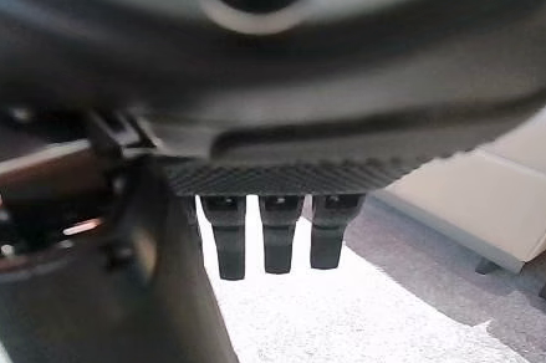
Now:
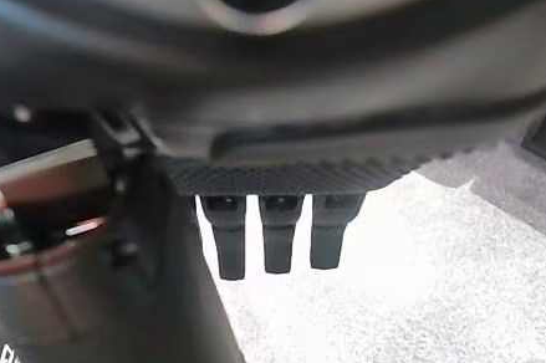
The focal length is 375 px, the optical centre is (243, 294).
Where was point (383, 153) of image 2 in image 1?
on the gripper
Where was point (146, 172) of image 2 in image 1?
on the gripper
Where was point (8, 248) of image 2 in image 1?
on the gripper
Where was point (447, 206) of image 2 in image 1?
[464, 345]
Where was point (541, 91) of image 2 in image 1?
on the gripper
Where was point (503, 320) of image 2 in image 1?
out of view
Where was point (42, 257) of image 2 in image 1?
on the gripper
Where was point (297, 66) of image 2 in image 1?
on the gripper
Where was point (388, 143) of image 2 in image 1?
on the gripper
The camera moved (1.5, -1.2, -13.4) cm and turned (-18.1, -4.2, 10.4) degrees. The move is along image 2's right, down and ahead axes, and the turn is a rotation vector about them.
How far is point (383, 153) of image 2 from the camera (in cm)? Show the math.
Match in image 1: it moves with the camera, so can't triangulate
Depth by eye ≈ 6.0 cm
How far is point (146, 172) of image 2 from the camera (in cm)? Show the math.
Match in image 1: it moves with the camera, so can't triangulate
Depth by eye ≈ 6.1 cm
